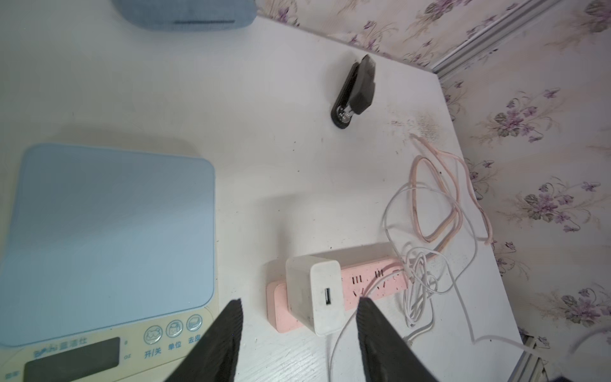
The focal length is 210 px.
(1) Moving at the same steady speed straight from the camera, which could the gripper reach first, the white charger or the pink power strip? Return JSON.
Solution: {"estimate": "the white charger"}
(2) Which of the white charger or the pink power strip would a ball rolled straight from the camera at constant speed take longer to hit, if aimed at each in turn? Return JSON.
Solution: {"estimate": "the pink power strip"}
